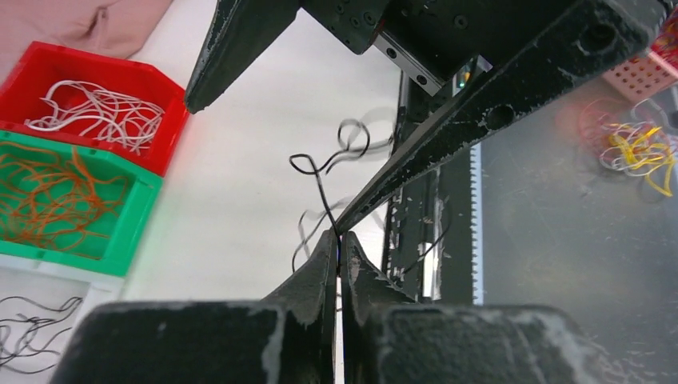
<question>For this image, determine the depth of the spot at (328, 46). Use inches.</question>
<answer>~21.9 in.</answer>
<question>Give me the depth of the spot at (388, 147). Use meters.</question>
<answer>~0.505 m.</answer>
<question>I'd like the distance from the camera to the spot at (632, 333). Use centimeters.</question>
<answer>~45.0 cm.</answer>
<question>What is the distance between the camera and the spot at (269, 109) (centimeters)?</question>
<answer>~50.1 cm.</answer>
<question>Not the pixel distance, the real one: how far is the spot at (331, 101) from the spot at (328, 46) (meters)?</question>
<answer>~0.105 m.</answer>
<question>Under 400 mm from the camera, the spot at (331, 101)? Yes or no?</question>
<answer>No.</answer>
